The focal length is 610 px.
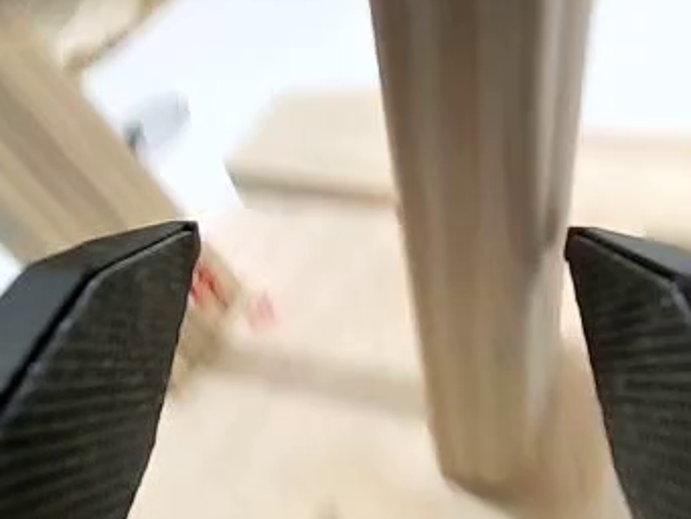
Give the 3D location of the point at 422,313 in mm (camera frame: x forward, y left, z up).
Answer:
(105, -13, -9)

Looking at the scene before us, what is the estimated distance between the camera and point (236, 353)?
7.45 inches

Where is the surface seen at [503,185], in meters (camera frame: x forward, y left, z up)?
(0.078, -0.021, 0.010)

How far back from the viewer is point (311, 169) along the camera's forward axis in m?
0.226

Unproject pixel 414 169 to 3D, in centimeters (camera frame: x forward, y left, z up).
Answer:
(8.1, -0.9, 1.2)

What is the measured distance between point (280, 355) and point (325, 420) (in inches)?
1.19

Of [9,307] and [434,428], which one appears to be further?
[434,428]

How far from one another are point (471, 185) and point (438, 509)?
8.2cm

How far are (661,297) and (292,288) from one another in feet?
0.471

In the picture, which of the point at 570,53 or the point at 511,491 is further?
the point at 511,491

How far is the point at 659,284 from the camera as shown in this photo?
68mm

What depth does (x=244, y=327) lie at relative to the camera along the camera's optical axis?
0.197m

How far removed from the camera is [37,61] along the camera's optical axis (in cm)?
15.6

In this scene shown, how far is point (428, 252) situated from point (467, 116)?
2.6 cm

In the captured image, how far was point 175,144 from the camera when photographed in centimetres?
32.8

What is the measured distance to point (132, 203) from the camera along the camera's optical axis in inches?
6.84

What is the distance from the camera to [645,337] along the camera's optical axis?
71mm

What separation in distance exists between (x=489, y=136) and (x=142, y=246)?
0.162 feet

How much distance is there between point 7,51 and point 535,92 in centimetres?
13.5

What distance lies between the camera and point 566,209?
0.092 m
